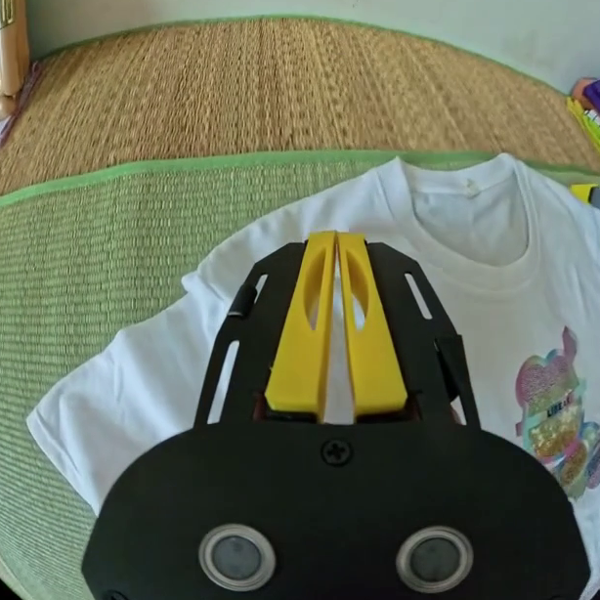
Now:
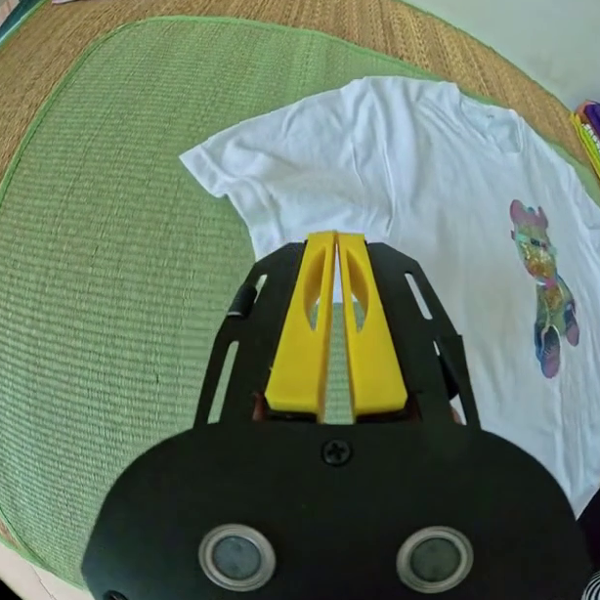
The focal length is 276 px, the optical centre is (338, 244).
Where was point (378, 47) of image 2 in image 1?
[245, 136]
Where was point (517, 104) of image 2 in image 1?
[507, 128]
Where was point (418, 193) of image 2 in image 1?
hidden
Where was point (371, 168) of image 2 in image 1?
hidden
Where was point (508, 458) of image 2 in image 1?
on the gripper
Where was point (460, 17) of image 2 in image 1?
[394, 12]
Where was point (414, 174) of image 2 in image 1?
hidden
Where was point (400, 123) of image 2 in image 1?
hidden
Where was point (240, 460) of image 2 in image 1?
on the gripper
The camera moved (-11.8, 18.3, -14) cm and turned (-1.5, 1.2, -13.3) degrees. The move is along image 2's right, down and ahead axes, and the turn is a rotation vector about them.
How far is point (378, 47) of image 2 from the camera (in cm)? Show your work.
Same point in image 1: (245, 136)
Lens distortion: too large to triangulate
Depth by eye: about 34.7 cm
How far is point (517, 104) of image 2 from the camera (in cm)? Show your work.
Same point in image 1: (507, 128)
Lens distortion: too large to triangulate
Depth by eye: about 45.9 cm
